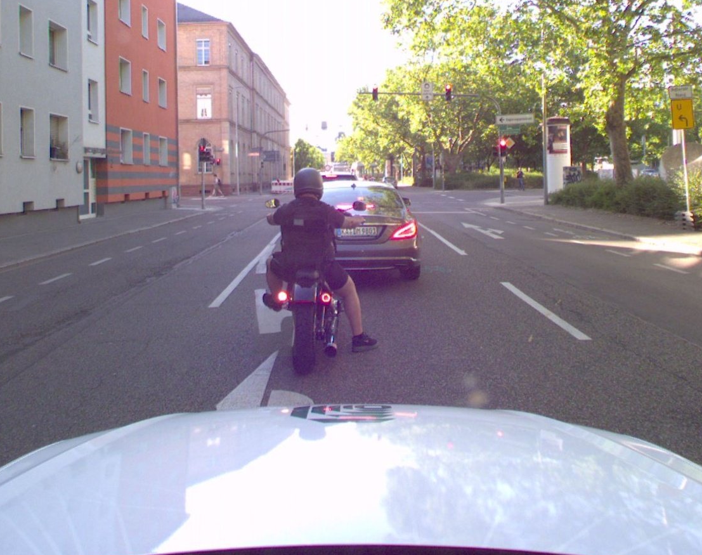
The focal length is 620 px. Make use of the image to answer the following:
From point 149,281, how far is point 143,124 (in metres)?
18.1

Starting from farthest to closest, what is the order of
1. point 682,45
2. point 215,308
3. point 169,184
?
point 169,184
point 682,45
point 215,308

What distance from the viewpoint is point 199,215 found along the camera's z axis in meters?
25.9

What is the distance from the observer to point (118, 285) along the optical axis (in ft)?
30.0

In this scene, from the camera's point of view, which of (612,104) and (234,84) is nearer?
(612,104)

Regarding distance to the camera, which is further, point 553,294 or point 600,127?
point 600,127

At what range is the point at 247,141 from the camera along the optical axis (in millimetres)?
56277

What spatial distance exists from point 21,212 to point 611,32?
1731 cm

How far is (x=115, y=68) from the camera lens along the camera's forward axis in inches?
868

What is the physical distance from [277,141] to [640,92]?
60.3 m

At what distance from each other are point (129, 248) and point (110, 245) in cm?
130

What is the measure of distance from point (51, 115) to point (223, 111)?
1195 inches

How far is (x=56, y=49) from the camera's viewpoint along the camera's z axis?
17.9 meters

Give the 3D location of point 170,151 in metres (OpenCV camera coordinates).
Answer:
(-8.94, -6.19, 29.40)

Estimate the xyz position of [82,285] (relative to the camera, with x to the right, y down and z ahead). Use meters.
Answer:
(-4.03, 0.08, 9.23)

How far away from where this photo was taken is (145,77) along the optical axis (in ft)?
84.6

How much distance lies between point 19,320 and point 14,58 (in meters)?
11.2

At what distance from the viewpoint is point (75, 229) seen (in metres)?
18.2

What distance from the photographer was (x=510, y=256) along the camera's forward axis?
37.1 ft

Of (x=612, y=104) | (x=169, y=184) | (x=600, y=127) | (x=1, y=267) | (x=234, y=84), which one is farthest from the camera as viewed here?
(x=234, y=84)

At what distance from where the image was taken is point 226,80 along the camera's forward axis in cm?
4636

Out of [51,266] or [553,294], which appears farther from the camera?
[51,266]

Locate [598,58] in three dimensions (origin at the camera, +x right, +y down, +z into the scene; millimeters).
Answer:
(8340, -7344, 20069)
